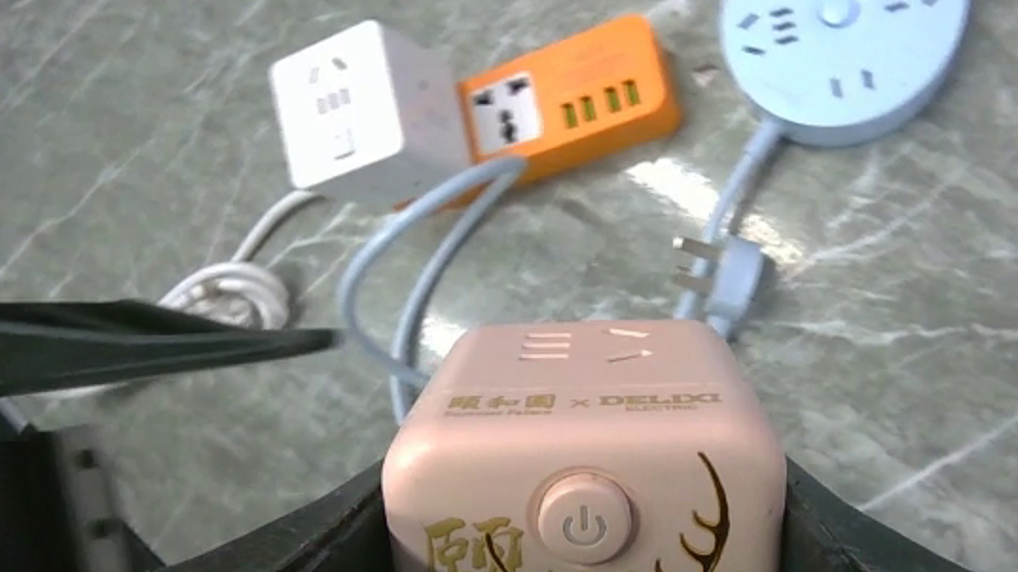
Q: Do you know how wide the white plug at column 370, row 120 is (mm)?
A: Close to 83 millimeters.
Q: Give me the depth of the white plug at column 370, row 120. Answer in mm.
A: The depth is 312 millimeters.
